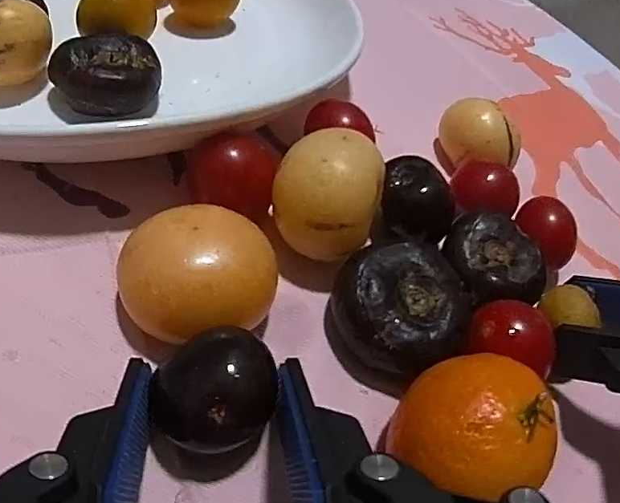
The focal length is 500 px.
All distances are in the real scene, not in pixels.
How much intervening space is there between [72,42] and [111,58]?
1.9cm

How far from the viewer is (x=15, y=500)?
0.061 meters

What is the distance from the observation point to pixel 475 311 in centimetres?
15.5

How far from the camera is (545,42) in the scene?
0.369 m

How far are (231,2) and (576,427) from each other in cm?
24.2

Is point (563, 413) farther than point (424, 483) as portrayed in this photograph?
Yes

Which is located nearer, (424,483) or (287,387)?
(424,483)

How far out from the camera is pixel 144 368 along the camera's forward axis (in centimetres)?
11.0

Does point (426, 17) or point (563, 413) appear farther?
point (426, 17)

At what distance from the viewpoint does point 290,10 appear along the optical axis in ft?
0.855

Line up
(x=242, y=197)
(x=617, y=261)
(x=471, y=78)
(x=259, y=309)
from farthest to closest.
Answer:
(x=471, y=78) → (x=617, y=261) → (x=242, y=197) → (x=259, y=309)

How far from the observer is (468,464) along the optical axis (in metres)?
0.099

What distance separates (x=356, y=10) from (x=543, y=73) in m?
0.185

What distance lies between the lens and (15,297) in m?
0.129

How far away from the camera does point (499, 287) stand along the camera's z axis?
153mm

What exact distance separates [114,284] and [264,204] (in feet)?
0.177

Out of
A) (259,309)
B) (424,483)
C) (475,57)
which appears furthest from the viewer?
(475,57)

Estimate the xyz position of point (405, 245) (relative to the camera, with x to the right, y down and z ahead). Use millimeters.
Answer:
(29, -2, 149)

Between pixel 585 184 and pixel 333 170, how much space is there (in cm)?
18.3

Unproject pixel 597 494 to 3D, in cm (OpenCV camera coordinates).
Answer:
(10.2, 8.0, 13.3)

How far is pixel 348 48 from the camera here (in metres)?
0.198

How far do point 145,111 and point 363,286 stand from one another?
112mm

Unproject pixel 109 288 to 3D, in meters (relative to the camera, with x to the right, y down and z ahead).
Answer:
(-0.060, 0.011, 0.140)
